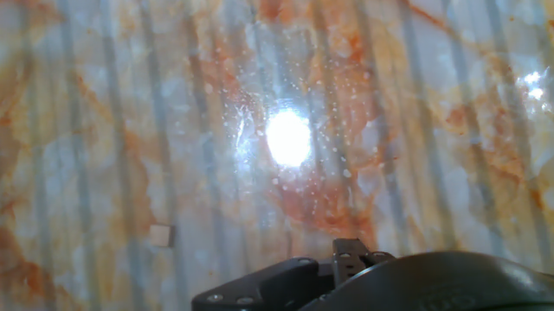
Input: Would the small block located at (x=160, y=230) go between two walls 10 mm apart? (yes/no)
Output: No
